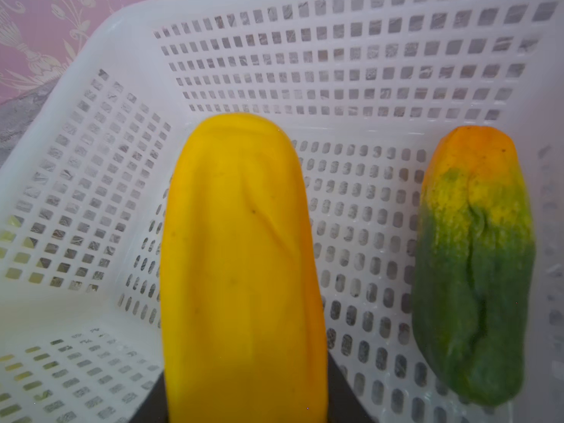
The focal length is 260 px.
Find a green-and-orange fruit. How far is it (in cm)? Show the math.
Pixel: (474, 266)
Edges: (462, 398), (486, 127)
Size in the image = √((486 - 462)² + (398 - 127)²) = 272 px
Real size ≈ 12.4 cm
Distance from the camera = focal length × real size / size in the image = 260 × 12.4 / 272 = 11.9 cm
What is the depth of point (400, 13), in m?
0.150
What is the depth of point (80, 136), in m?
0.206
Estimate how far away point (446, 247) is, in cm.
12.0
